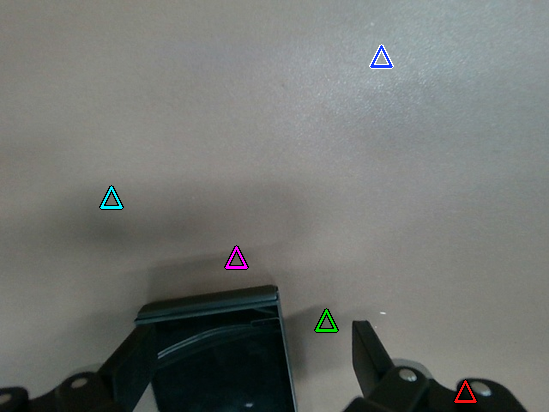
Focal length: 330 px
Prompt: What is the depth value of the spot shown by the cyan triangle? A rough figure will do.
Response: 0.17m or so.

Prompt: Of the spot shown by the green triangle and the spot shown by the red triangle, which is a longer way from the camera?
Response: Looks like the spot shown by the green triangle.

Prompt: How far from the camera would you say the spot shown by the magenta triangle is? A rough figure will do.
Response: About 0.18m.

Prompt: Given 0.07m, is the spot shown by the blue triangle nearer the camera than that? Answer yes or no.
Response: no

